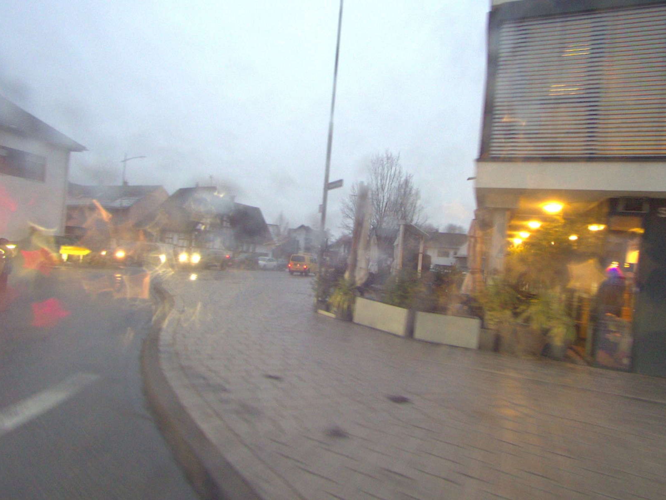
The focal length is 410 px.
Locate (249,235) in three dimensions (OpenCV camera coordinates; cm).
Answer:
(-1237, -204, 6073)

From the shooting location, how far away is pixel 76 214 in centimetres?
5686

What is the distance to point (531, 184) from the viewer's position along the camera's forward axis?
7193 mm

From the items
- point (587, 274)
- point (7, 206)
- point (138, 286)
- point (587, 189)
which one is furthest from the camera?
point (7, 206)

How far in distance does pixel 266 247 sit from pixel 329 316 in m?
56.5

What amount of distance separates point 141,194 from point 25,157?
27.5 meters

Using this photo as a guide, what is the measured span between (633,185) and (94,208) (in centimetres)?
6043

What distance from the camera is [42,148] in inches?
1107

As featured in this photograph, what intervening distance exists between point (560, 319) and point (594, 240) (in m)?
2.02

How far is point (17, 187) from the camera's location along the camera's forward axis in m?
26.8

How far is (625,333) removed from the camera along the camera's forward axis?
302 inches

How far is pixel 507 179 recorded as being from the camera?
7334mm

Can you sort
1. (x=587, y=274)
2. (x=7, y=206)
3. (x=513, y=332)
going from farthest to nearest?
(x=7, y=206)
(x=587, y=274)
(x=513, y=332)

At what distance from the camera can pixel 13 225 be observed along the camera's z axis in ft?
87.4

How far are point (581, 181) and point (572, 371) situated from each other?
3028 mm

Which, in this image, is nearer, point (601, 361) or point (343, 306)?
point (601, 361)

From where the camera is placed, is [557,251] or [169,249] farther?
[169,249]

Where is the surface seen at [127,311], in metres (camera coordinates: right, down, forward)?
(-3.96, 1.15, 7.81)

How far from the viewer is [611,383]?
623 cm

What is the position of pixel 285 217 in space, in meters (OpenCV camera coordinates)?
(-6.19, -4.01, 53.31)

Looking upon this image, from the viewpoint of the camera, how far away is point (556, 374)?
21.1ft

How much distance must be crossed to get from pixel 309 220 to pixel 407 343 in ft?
13.5

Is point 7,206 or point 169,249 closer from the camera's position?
point 7,206
